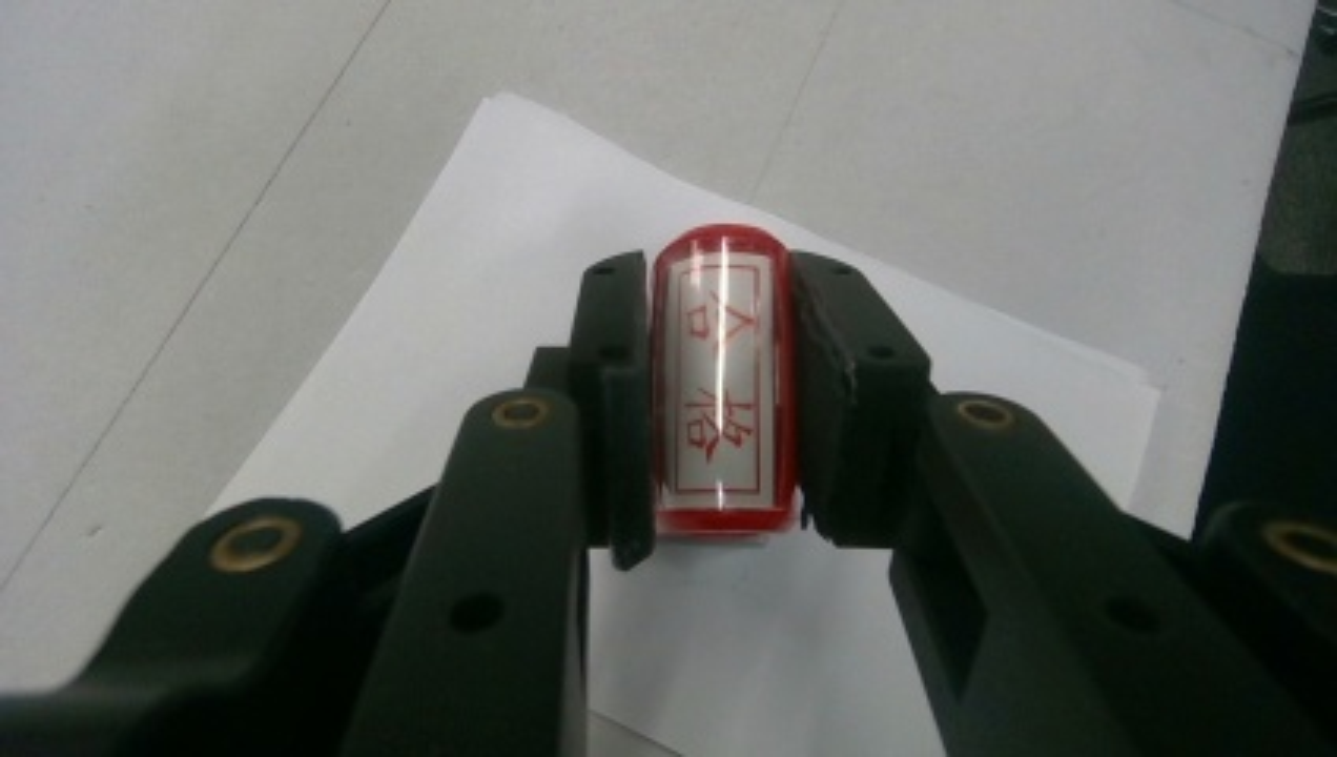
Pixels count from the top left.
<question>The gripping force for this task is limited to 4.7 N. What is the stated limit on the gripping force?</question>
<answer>4.7 N</answer>
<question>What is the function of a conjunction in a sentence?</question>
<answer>A conjunction joins words, phrases or clauses together.</answer>
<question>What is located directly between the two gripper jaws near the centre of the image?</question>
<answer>A shiny red object with a white label</answer>
<question>How much jaw opening does the white label near (720,380) require?</question>
<answer>0.6 in</answer>
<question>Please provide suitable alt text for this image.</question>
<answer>A dark robotic gripper grasps a small red item with red characters over white paper.</answer>
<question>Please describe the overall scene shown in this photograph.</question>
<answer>A dark two-jawed gripper holds a shiny red object bearing a white panel with red characters. Beneath it, white paper lies at an angle on a pale surface marked with thin lines. A dark area is visible along the right side of the view.</answer>
